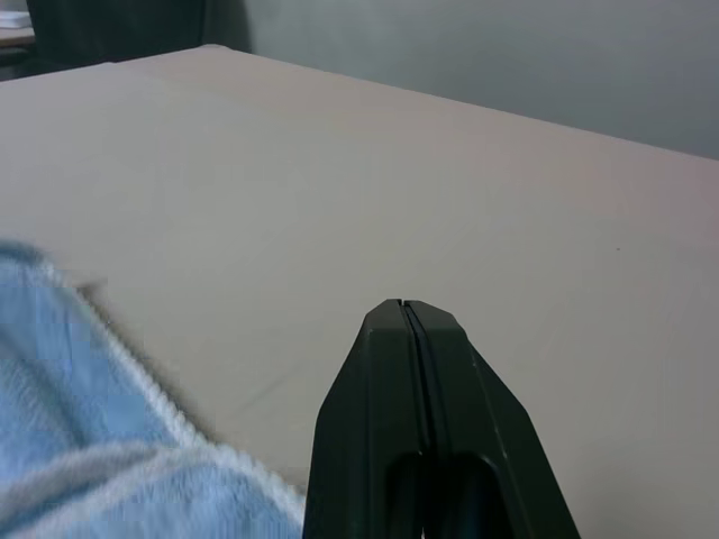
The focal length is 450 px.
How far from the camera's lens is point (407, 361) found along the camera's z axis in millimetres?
69

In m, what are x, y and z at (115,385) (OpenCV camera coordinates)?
(-0.098, 0.047, 0.181)

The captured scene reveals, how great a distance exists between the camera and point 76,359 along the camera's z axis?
18.9 centimetres

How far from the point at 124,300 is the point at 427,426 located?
0.715ft

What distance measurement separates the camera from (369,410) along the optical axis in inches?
2.41

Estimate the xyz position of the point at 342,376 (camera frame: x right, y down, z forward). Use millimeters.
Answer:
(-2, 17, 70)

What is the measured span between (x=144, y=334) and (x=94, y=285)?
54mm

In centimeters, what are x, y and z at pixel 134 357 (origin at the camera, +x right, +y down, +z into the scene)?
(-9.9, 3.9, 20.0)

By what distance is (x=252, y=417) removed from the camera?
0.587 feet

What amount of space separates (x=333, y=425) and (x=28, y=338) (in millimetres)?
195

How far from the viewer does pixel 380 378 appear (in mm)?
66

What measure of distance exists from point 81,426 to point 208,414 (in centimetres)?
4.5

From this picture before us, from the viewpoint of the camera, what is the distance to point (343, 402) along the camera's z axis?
65mm

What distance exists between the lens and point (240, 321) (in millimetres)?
224

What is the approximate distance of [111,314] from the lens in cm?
22.6

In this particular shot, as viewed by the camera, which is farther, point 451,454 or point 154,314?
point 154,314

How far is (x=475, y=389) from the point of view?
66mm

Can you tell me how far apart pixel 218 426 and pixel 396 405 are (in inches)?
5.27

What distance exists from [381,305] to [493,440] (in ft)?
0.11
